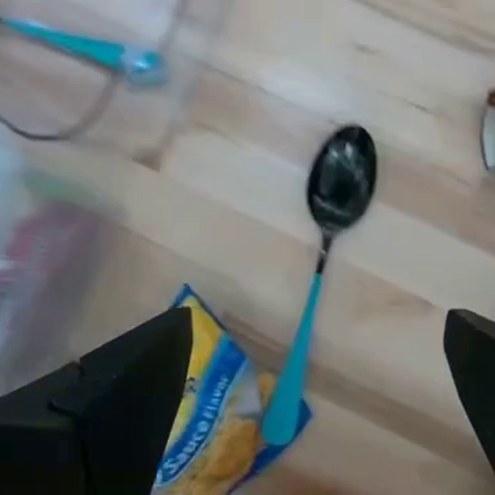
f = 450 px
Question: Determine whether the black-bowled spoon is positioned to the right of the gripper in the frame. True or false?
Answer: True

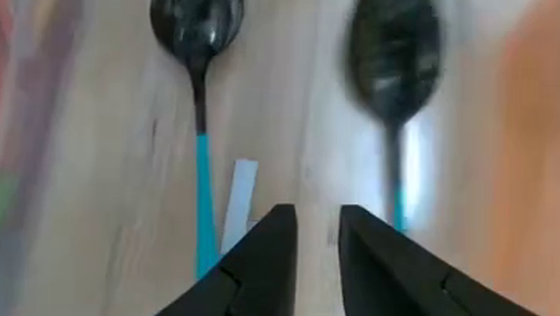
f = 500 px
Question: Determine whether the thin blue handle @ x=206, y=243 is positioned to the right of the gripper in the frame. True or false?
Answer: False

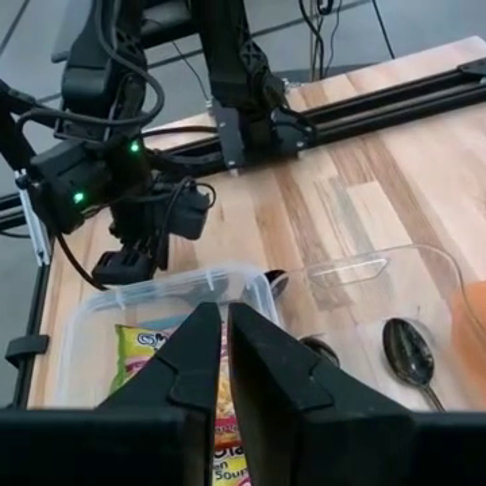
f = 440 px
Question: Determine whether the black-bowled spoon @ x=405, y=346 is positioned to the right of the gripper in the frame. True or false?
Answer: True

